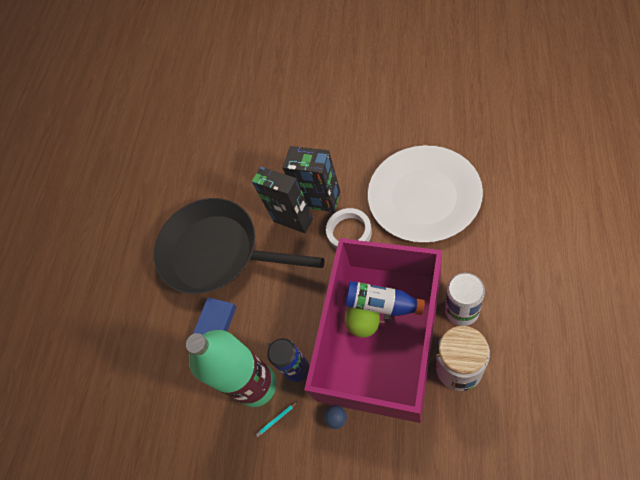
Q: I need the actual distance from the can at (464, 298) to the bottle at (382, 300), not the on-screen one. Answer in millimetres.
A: approx. 147 mm
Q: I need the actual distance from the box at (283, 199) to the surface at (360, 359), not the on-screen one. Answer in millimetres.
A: approx. 357 mm
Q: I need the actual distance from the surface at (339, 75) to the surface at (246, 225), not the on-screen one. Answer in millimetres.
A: approx. 493 mm
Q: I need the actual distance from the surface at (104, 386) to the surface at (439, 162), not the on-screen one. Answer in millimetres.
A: approx. 885 mm
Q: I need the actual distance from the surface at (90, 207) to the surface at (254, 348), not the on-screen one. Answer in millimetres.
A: approx. 601 mm
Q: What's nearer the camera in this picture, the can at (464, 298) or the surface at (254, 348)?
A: the can at (464, 298)
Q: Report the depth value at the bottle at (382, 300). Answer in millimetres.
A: approx. 974 mm
